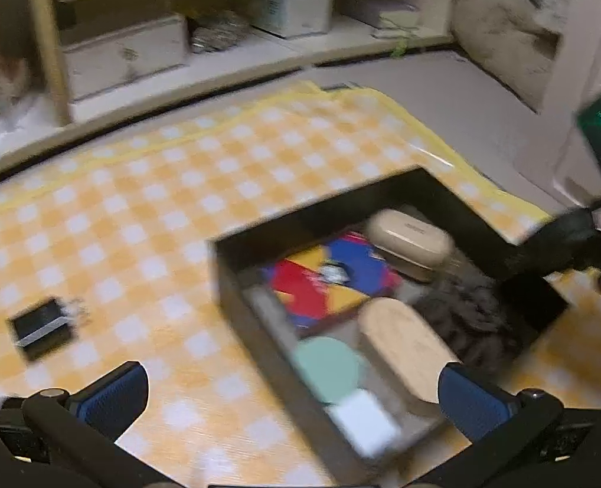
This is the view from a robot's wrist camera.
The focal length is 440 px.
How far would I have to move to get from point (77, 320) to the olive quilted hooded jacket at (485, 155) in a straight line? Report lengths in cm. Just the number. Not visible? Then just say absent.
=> absent
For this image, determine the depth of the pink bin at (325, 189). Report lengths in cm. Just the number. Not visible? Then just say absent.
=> absent
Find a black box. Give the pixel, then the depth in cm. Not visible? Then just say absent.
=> (235, 287), 25.9 cm
